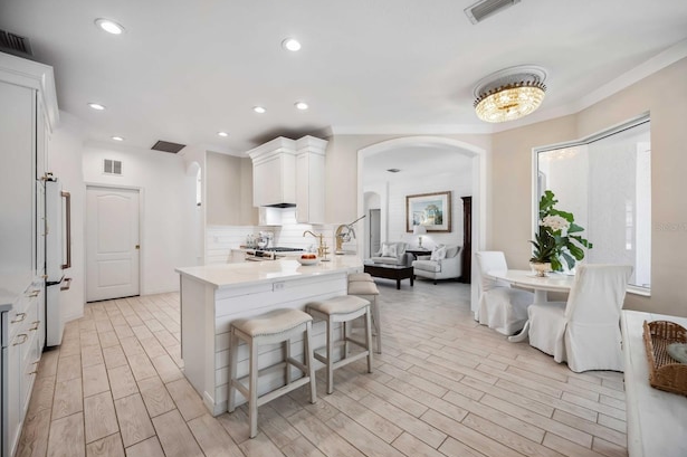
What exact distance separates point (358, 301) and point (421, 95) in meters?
2.33

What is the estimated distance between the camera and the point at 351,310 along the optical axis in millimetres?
2334

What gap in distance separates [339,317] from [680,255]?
287 centimetres

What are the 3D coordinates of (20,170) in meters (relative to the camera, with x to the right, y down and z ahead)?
(-2.48, -0.45, 2.17)

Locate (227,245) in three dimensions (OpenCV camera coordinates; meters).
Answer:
(-2.15, 0.31, 5.32)

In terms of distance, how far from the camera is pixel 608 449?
5.53 ft

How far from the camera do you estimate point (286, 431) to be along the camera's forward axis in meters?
1.80

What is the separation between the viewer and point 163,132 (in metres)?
4.32

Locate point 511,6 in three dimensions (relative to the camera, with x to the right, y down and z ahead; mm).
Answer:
(1089, -1449, 1896)

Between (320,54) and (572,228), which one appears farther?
(572,228)

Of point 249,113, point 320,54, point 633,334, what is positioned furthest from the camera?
point 249,113

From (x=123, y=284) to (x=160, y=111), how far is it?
3.26 meters

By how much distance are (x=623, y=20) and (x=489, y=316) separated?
9.73ft

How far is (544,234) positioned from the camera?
3.31m

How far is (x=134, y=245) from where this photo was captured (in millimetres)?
5117

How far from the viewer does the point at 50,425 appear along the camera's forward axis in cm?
183

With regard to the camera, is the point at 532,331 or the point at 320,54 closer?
the point at 320,54

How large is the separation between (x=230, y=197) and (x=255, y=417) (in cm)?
420

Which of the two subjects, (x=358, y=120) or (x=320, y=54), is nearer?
(x=320, y=54)

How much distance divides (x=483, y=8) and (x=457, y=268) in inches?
227

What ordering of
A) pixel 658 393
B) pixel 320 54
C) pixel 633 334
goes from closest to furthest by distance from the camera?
pixel 658 393, pixel 633 334, pixel 320 54

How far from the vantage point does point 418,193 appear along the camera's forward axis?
27.1 feet

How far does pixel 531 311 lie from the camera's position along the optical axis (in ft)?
10.1
